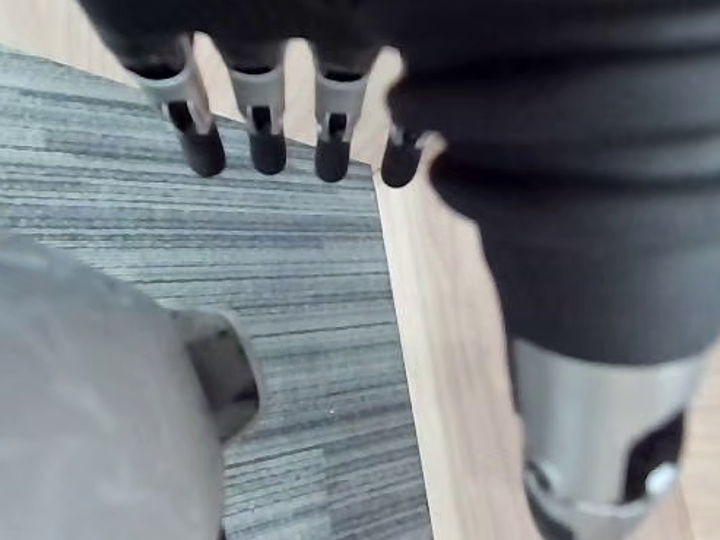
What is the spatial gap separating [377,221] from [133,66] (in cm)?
46.8

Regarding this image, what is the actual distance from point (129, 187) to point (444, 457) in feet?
1.399

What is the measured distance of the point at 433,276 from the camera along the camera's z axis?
51.0cm

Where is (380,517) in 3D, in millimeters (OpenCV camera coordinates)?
(20, 255, 471)

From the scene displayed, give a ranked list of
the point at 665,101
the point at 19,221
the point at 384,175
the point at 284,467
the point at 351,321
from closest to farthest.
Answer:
1. the point at 665,101
2. the point at 384,175
3. the point at 19,221
4. the point at 284,467
5. the point at 351,321

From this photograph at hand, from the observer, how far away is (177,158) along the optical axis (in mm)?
449

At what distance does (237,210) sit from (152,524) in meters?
0.429

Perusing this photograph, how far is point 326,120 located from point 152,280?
1.139ft

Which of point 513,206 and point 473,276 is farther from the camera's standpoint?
point 473,276

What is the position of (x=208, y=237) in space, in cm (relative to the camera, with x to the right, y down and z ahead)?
(-15.7, -3.4, 44.6)

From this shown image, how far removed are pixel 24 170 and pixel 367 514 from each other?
466mm

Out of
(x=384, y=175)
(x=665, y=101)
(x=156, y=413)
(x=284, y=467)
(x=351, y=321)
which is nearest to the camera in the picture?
(x=665, y=101)

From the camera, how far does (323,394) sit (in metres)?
0.469

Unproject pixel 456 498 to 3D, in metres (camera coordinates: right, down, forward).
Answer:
(0.098, 0.234, 0.473)

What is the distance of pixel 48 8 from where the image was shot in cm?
29.9

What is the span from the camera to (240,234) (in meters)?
0.463

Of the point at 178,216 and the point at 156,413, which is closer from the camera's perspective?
the point at 156,413

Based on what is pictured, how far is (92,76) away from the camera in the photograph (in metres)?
0.424

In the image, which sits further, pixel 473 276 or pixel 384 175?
pixel 473 276

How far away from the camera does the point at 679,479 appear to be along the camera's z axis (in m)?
0.590

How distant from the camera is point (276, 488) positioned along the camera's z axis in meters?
0.426

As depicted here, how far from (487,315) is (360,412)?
18.4cm

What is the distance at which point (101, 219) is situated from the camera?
0.402 meters
